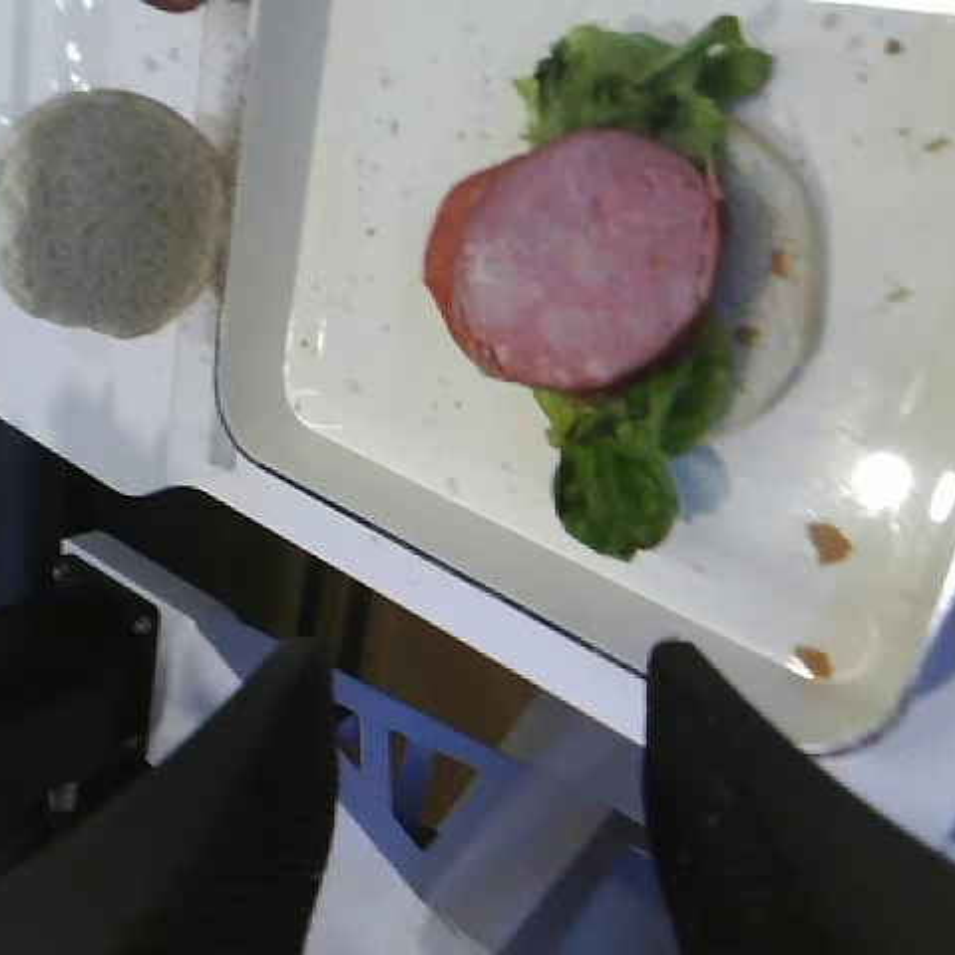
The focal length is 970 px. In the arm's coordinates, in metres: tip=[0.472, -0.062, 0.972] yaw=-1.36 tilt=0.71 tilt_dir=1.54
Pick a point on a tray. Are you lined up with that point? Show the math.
Tray: pixel (926, 130)
Spot straight below the gripper: (487, 646)
Gap right in the picture ~ 0.002 m
Gap up in the picture ~ 0.072 m
Picture right, in the arm's axes = (cos(yaw), sin(yaw)) = (cos(-1.36), sin(-1.36)) = (0.209, -0.978)
Picture up, in the arm's axes = (-sin(yaw), cos(yaw)) = (0.978, 0.209)
Move = gap right * picture right + gap up * picture up = 0.002 * (0.209, -0.978) + 0.072 * (0.978, 0.209) = (0.071, 0.013) m
Target = tip + move = (0.472, -0.062) + (0.071, 0.013) = (0.543, -0.049) m
Length of the move = sqrt(0.071**2 + 0.013**2) = 0.072 m
Lined up (within 0.02 m)? 0.072 >= 0.02, so no
